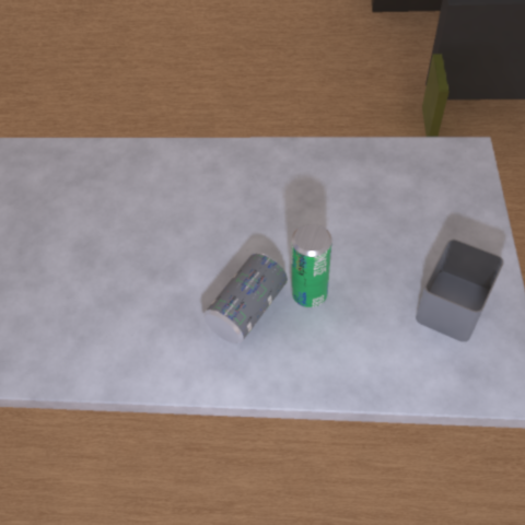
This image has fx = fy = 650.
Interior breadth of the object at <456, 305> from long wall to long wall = 75 mm
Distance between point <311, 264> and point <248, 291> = 97 mm
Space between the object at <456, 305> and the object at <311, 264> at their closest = 127 mm
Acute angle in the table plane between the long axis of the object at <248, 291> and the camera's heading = 36°
